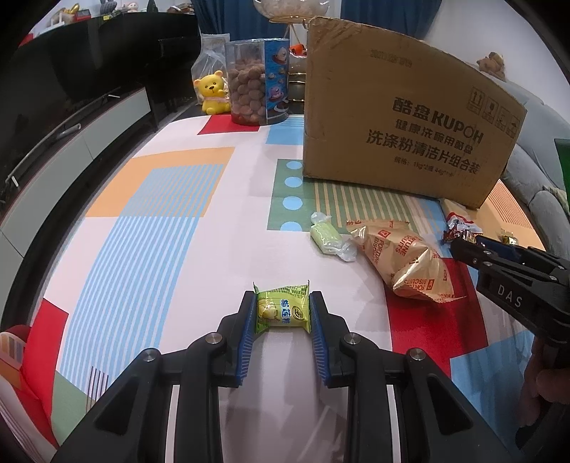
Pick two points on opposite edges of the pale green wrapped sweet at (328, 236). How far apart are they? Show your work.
Actual span ≈ 4.5 cm
Edge pixels: (310, 217), (351, 262)
Apparent span = sqrt((351 - 310)^2 + (262 - 217)^2) = 61 px
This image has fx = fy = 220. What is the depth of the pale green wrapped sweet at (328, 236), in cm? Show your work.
Distance = focal length * actual span / apparent span = 220 * 4.5 / 61 = 16.2 cm
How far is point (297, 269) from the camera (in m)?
0.148
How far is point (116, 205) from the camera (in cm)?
19.3
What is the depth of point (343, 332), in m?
0.083
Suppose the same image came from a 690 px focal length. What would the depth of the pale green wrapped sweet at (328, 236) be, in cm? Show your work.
Distance = focal length * actual span / apparent span = 690 * 4.5 / 61 = 50.9 cm
